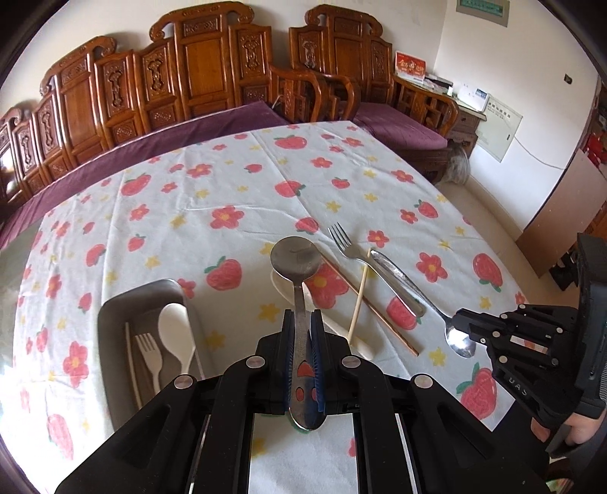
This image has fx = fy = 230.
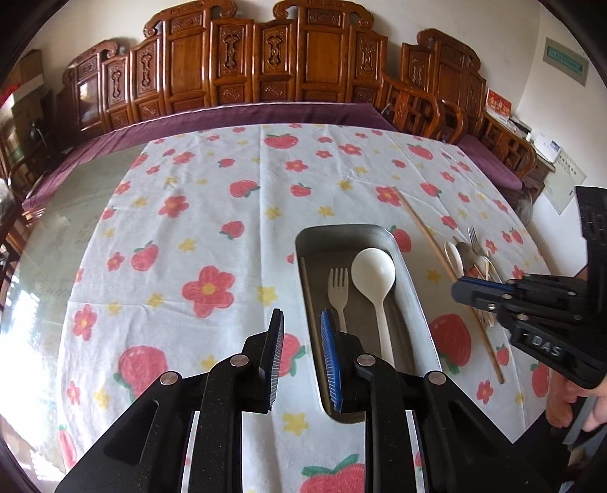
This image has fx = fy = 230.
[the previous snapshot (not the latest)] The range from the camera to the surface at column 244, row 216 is 0.362 m.
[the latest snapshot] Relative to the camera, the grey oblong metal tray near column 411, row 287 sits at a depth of 0.234 m.
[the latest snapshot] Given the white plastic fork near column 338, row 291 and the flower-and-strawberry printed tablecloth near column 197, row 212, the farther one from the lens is the flower-and-strawberry printed tablecloth.
